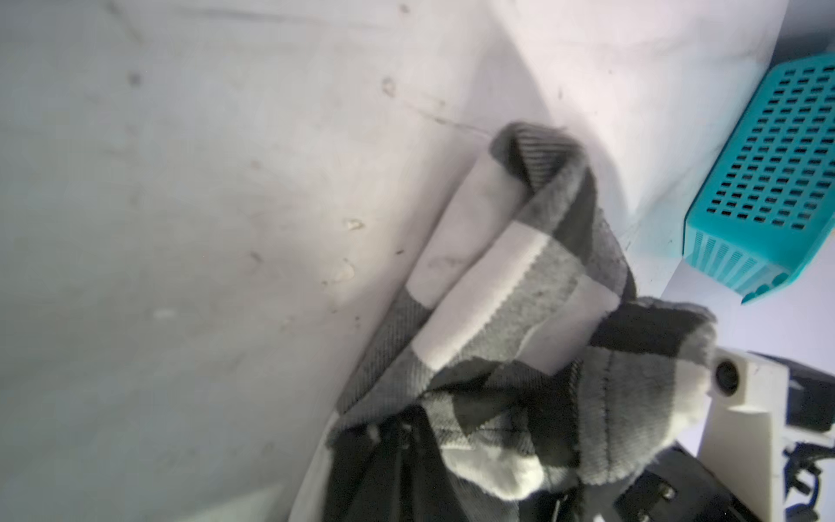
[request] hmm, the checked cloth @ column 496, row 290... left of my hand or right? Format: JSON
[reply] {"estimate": "right"}
